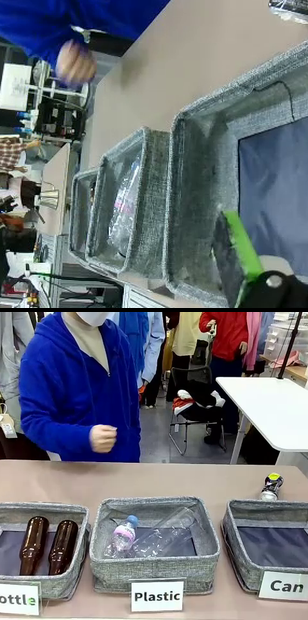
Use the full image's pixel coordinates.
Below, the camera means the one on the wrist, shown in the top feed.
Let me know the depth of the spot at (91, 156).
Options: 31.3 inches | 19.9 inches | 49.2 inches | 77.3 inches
49.2 inches
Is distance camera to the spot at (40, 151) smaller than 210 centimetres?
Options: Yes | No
No
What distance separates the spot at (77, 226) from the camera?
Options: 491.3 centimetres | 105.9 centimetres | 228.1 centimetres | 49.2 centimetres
105.9 centimetres
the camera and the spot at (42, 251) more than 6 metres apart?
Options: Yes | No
No
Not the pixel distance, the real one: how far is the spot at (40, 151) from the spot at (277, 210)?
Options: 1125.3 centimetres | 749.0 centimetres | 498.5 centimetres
498.5 centimetres
